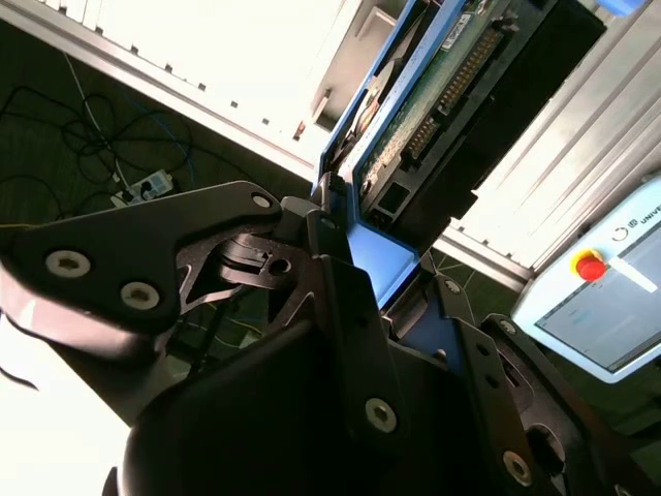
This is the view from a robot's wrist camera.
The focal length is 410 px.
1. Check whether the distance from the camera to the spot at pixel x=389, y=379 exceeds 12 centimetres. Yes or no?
No
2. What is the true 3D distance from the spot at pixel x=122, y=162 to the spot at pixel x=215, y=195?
Somewhere around 147.6 centimetres.
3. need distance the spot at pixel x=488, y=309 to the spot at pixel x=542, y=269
roughly 116.4 centimetres
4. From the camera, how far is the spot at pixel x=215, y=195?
About 10.2 centimetres.
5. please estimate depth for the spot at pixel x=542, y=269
It's roughly 55.0 centimetres from the lens.
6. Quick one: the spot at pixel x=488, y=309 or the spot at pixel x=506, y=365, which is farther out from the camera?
Probably the spot at pixel x=488, y=309.
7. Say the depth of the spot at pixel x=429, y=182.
I'd say 12.6 centimetres.
